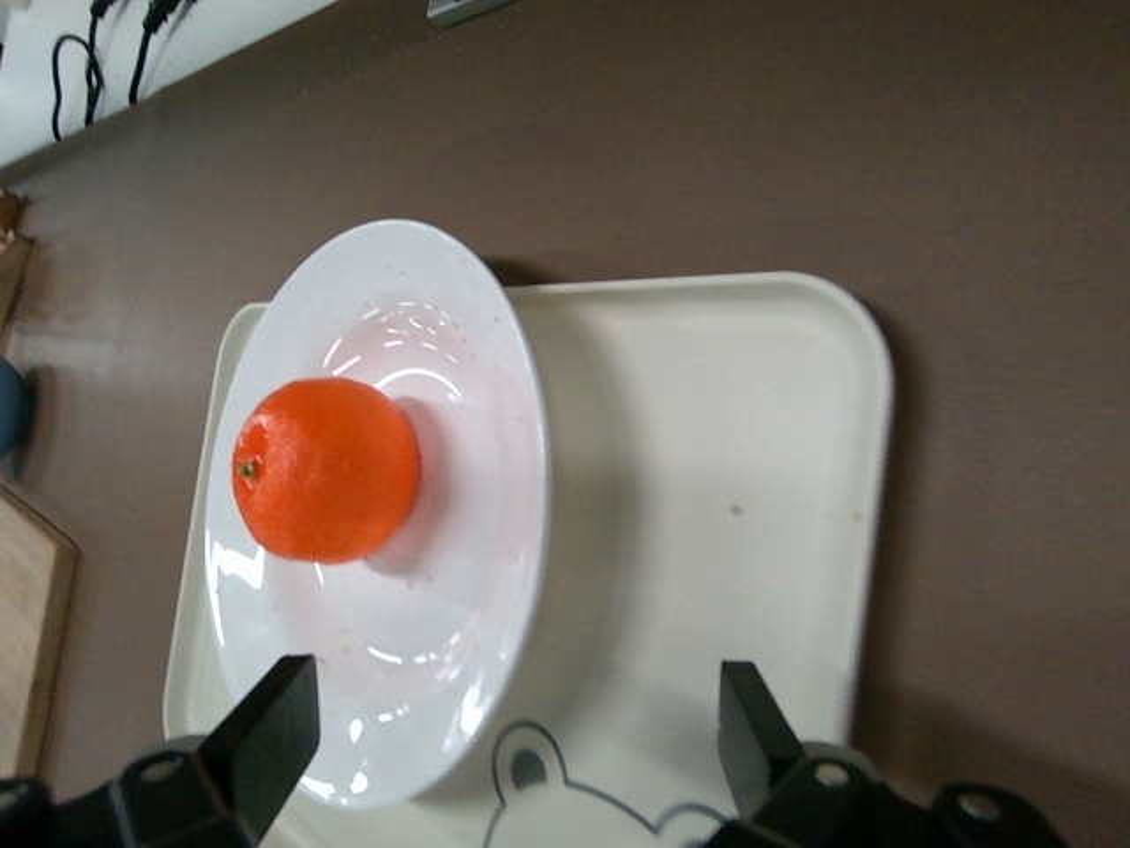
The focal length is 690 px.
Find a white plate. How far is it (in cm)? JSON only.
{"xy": [512, 408], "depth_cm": 23.1}
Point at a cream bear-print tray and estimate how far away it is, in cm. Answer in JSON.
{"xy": [742, 458], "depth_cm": 20.1}
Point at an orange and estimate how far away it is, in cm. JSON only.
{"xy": [327, 469], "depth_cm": 24.4}
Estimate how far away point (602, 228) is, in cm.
24.9
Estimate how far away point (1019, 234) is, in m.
0.167
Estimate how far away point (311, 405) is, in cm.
25.1
